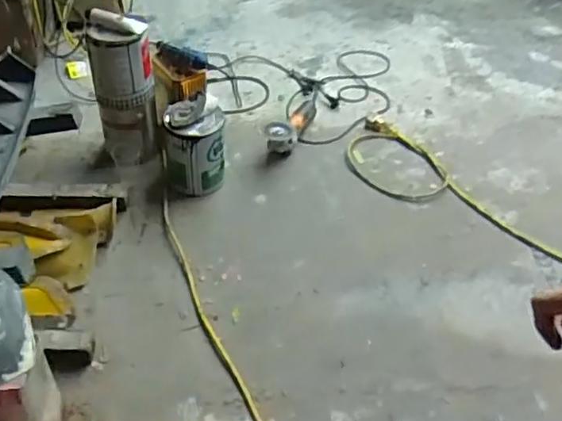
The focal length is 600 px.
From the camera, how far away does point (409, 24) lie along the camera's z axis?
241.4cm

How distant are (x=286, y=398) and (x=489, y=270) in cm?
58.9

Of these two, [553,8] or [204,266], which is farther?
[553,8]

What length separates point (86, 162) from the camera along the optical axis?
1.772 meters

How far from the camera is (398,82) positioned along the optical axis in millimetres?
2104

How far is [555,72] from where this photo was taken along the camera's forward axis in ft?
7.188

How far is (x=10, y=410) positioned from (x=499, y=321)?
1.027 m

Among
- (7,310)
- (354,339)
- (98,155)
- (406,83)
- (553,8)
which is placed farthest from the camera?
(553,8)

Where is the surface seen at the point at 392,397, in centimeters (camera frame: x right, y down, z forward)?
(21.5, 36.9, 128.8)

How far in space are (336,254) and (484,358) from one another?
0.391 metres

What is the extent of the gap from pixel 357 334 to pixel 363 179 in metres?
0.529

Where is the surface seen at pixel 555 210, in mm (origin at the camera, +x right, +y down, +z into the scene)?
(700, -8, 1677)

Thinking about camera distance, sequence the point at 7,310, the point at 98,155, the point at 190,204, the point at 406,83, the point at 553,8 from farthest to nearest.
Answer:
the point at 553,8 → the point at 406,83 → the point at 98,155 → the point at 190,204 → the point at 7,310

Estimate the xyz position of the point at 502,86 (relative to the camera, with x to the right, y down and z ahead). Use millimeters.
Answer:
(743, -428, 2129)

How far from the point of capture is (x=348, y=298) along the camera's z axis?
1.454 meters

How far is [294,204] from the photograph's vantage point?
1.680 meters

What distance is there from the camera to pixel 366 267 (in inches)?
59.83

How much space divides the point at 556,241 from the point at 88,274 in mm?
1154

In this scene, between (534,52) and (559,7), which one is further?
(559,7)

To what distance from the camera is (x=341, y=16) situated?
8.347 ft

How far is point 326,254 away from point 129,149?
2.064 feet

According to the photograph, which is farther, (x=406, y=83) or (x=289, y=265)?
(x=406, y=83)

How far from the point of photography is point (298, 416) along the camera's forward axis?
4.080 ft
